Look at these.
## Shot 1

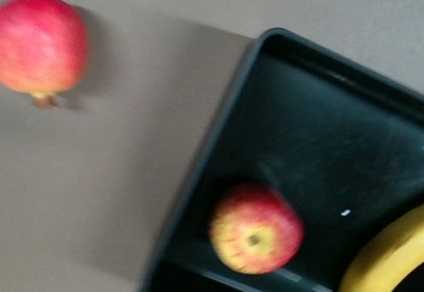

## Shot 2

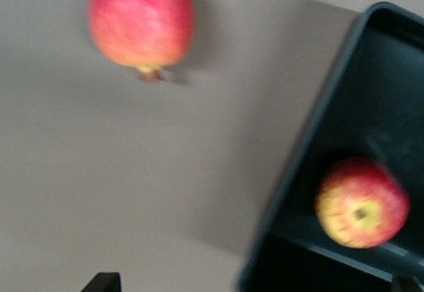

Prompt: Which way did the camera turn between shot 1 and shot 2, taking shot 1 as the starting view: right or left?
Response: Left

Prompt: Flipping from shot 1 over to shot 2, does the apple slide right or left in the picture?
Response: Right

